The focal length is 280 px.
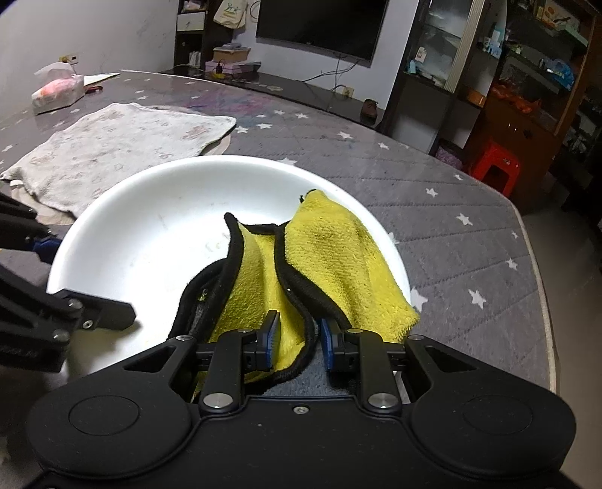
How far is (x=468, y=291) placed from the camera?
0.229 meters

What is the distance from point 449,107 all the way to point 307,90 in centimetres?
102.2

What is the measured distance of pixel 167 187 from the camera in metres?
0.205

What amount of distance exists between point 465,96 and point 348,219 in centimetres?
191.9

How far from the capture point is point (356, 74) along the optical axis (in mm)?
1842

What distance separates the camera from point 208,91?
19.10 inches

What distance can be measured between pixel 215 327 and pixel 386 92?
2.220 m

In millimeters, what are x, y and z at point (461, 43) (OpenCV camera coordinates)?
(935, -1198, 1098)

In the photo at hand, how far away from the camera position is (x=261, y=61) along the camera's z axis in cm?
206.9

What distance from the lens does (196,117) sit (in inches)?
14.97

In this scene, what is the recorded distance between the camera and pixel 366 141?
418 millimetres

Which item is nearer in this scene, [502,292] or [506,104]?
[502,292]

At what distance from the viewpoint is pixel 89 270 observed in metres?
0.142

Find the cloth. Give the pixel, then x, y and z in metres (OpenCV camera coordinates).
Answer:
[331, 256], at (0.015, 0.003, 0.134)

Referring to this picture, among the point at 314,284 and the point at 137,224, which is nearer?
the point at 314,284

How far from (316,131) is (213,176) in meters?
0.239

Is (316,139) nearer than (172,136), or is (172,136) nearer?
(172,136)

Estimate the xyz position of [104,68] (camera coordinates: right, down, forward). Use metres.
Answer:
(-1.506, -1.385, 1.416)
